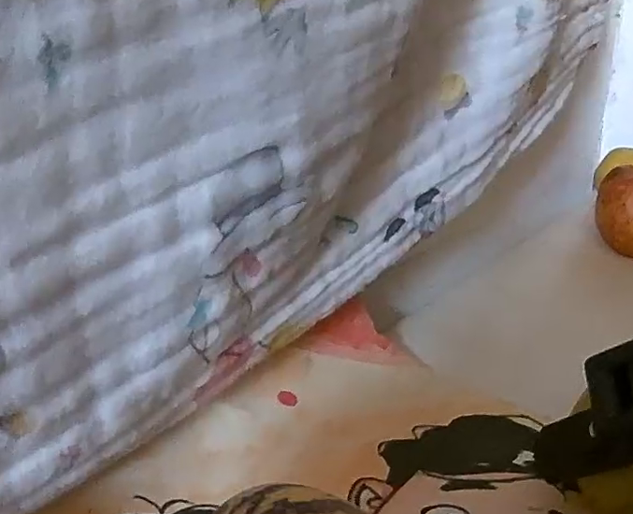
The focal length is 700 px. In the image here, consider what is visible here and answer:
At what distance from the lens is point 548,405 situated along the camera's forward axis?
10.67 inches

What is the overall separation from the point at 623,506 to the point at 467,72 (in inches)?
6.92

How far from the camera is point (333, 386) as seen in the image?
25.5 centimetres

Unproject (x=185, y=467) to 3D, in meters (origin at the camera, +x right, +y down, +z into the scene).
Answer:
(-0.041, 0.065, 0.208)

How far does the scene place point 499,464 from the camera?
0.233m

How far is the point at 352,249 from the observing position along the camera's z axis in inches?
9.45

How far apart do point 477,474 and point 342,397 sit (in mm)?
57

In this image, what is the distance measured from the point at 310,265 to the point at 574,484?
111mm

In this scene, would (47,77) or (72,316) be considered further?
(72,316)

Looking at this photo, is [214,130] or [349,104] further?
[349,104]

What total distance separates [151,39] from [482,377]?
0.207 metres

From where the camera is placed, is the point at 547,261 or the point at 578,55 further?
the point at 547,261

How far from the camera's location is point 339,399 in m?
0.251

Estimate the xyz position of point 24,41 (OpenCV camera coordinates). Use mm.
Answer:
(-51, -41, 115)

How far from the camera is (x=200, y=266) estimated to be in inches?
6.73

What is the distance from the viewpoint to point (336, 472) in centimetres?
22.2

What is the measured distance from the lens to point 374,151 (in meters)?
0.237
